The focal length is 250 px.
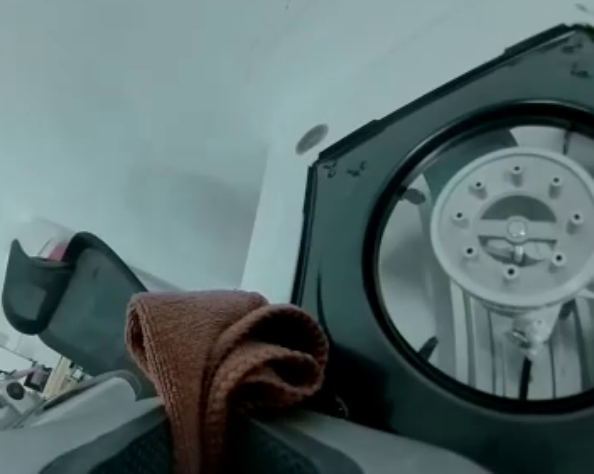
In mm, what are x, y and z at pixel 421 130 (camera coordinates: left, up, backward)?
(-76, 63, -154)

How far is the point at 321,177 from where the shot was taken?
7.82 inches

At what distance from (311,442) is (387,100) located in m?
0.419

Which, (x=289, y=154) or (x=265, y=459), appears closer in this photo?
(x=265, y=459)

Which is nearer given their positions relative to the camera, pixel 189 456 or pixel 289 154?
pixel 189 456

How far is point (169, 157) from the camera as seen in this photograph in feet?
1.986

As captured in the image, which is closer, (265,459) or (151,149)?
(265,459)

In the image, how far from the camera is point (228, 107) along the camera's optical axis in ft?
1.694

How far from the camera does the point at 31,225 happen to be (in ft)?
2.524

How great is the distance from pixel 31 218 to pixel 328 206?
1364 millimetres

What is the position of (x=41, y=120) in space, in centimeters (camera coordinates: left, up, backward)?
(67.7, 37.4, -46.2)

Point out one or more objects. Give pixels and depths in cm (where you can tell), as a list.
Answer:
- silver round burner (518, 238)
- cloth (215, 366): 7.9 cm

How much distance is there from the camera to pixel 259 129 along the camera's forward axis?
0.558 metres

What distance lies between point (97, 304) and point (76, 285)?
7.1 cm

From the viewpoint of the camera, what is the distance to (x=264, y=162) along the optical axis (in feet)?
2.054

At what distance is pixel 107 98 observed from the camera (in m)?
0.463

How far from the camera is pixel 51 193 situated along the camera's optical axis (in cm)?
67.0

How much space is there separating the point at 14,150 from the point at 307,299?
106.3 centimetres
